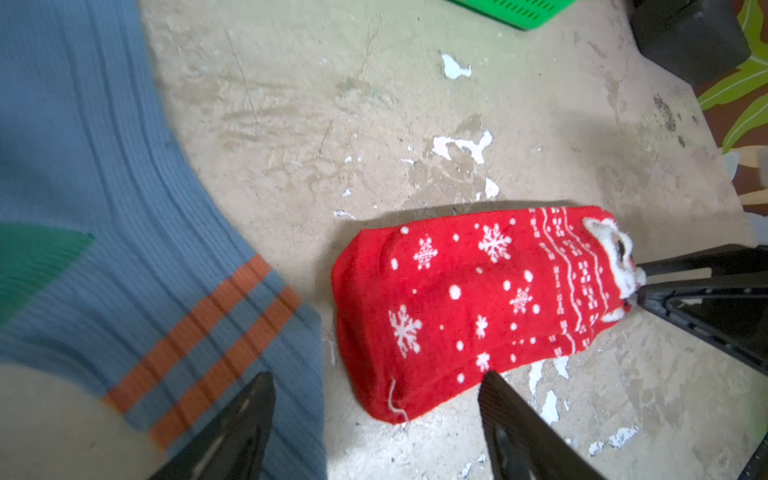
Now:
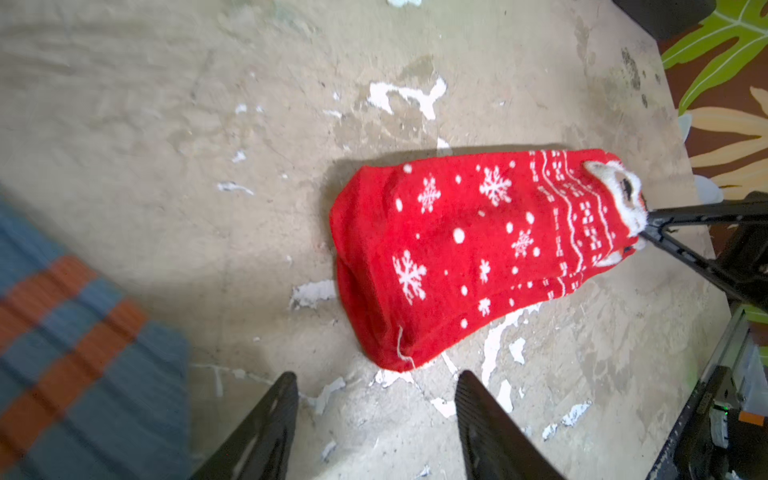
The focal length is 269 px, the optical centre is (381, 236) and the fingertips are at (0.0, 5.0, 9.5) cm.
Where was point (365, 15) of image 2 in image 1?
[430, 87]
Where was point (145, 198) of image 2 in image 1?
[292, 219]
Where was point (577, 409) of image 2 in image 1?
[624, 433]
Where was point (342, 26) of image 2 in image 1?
[414, 97]
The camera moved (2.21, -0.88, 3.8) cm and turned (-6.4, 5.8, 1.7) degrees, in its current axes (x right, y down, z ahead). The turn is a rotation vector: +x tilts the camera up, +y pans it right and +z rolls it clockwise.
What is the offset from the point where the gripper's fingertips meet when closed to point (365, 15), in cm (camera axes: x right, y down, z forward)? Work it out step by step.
Match in image 1: (430, 87)
Lens distortion: small
Corrected for the turn = (430, 87) rotated by (6.4, -5.8, -1.7) degrees = (400, 46)
Disparity in x = 400 - 365 = 35 px
Pixels from centre = 400 - 381 = 19 px
Depth = (focal length * move right - pixels from centre * move ahead) / disparity = (269 * 2.21 - 19 * 3.8) / 35 = (594.49 - 72.2) / 35 = 522.29 / 35 = 14.9 cm
Right of the camera: about -0.9 cm
Down from the camera: about -11.5 cm
From the fingertips = (right, down, depth) - fingertips = (-0.9, -11.5, 14.9) - (0.0, 5.0, 9.5) = (-0.9, -16.5, 5.4) cm
Is that point where the fingertips would close? no
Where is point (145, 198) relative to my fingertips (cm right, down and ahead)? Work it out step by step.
Match in image 1: (292, 219)
Lens distortion: small
Corrected for the turn = (292, 219) rotated by (6.4, -5.8, -1.7) degrees = (258, 190)
Disparity in x = 258 - 145 = 113 px
Pixels from centre = 258 - 381 = -123 px
Depth = (focal length * move right - pixels from centre * move ahead) / disparity = (269 * 2.21 - (-123) * 3.8) / 113 = (594.49 - (-467.4)) / 113 = 1061.89 / 113 = 9.4 cm
Right of the camera = (x - centre x) * depth / focal length = (145 - 381) * 9.4 / 269 = -8.2 cm
Down from the camera = (y - centre y) * depth / focal length = (198 - 236) * 9.4 / 269 = -1.3 cm
From the fingertips = (right, down, depth) - fingertips = (-8.2, -1.3, 9.4) - (0.0, 5.0, 9.5) = (-8.2, -6.3, -0.1) cm
Is that point where the fingertips would close? no
